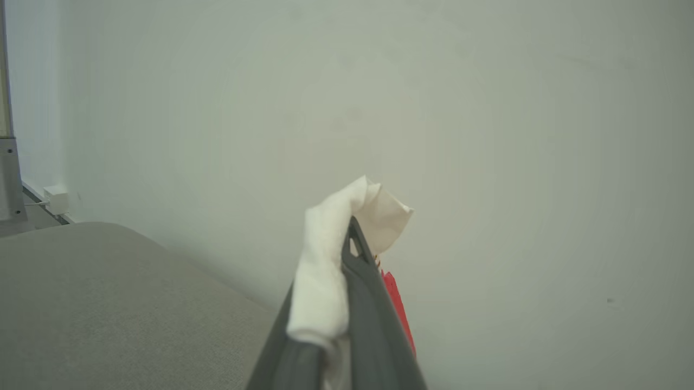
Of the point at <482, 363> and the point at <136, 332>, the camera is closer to the point at <136, 332>.
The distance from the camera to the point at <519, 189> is 15.8 in.
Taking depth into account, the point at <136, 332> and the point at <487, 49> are 24.3 in apart.
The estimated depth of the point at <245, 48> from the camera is 20.0 in.
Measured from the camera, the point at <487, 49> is 15.1 in away.
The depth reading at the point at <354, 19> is 17.1 in.
